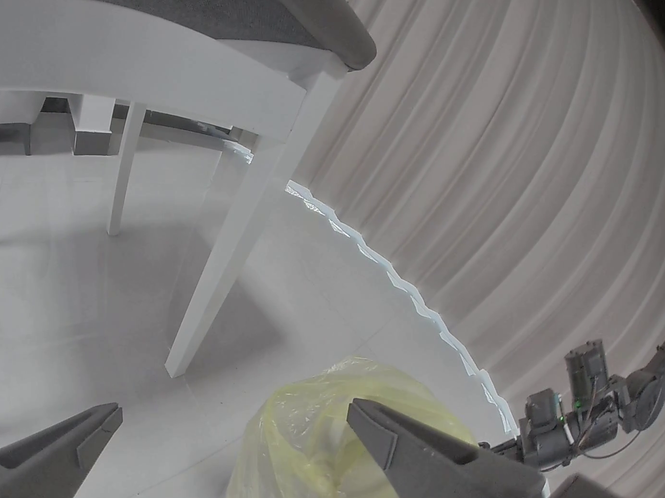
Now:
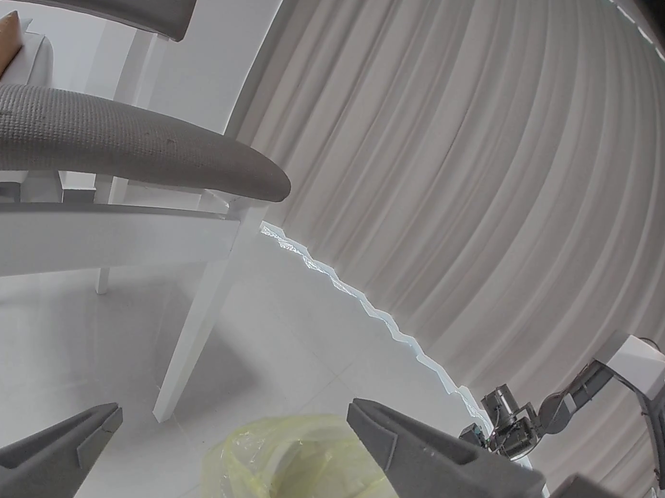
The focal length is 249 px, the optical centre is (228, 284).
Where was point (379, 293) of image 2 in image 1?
[406, 264]
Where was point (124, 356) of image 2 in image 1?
[136, 301]
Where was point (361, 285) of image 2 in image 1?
[388, 254]
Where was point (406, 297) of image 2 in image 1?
[433, 271]
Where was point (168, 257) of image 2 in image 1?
[212, 112]
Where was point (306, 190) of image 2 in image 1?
[337, 149]
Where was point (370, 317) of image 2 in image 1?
[396, 287]
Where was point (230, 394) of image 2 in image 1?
[253, 350]
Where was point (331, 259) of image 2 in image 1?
[358, 224]
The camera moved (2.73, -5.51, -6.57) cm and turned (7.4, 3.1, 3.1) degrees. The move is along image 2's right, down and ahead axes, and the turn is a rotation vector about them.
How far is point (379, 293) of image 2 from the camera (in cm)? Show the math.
Same point in image 1: (406, 264)
Lens distortion: too large to triangulate
Estimated depth ≈ 118.8 cm
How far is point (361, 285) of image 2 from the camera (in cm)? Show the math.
Same point in image 1: (388, 254)
Lens distortion: too large to triangulate
Estimated depth ≈ 128.1 cm
